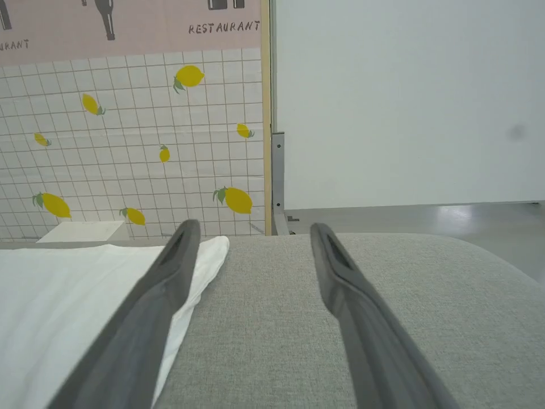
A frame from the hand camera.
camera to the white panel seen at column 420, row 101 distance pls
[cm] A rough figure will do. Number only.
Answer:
96
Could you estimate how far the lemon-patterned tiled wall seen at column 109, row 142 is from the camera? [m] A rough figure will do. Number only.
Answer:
0.78
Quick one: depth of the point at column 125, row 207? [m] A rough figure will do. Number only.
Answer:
0.87
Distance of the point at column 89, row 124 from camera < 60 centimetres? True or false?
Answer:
false
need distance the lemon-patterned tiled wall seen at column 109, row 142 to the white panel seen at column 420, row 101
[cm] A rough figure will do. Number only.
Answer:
100
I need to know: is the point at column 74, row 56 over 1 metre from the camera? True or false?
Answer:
false
